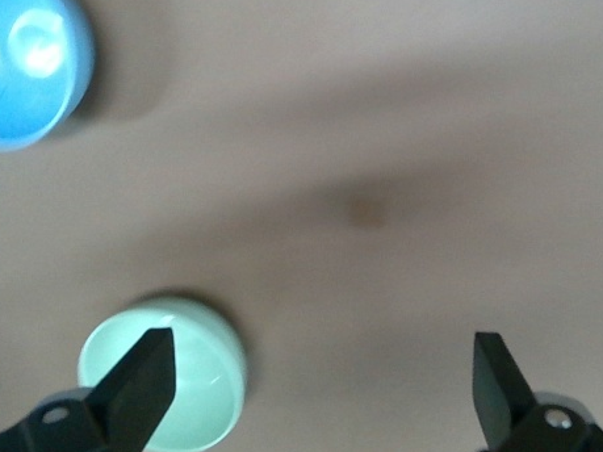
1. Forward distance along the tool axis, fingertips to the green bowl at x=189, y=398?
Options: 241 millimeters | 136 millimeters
241 millimeters
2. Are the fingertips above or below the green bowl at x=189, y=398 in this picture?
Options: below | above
above
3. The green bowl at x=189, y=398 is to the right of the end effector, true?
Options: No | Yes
No
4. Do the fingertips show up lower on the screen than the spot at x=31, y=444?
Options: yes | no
no
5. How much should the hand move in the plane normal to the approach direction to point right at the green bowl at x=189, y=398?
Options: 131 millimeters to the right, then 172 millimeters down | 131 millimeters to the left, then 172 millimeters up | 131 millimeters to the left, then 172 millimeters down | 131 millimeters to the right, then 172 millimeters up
131 millimeters to the left, then 172 millimeters down
